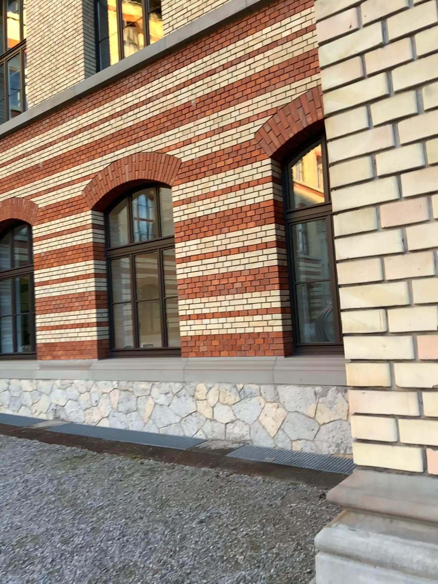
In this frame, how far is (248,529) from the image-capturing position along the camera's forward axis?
343 centimetres

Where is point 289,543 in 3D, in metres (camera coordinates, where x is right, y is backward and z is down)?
(0.47, -3.19, 1.70)

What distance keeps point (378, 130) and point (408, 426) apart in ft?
2.55

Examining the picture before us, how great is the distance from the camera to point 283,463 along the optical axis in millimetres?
4441

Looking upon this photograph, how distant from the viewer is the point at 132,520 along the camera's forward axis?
12.1 feet

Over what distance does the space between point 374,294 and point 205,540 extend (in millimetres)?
2695

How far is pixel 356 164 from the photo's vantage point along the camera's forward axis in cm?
133

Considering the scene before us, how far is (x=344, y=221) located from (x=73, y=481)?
4.26m

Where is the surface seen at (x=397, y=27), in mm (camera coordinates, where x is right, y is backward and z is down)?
(467, -1261, -674)

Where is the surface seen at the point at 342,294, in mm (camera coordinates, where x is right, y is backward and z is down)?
(342, -1332, 24)

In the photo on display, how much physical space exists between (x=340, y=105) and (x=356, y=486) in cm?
104

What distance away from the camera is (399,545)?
1.16m

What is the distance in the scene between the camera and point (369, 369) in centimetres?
128

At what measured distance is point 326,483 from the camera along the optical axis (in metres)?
4.14

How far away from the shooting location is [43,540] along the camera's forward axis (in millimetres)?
3428

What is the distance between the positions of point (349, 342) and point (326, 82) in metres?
0.75

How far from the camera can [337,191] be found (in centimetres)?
137

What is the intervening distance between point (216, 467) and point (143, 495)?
2.72 feet
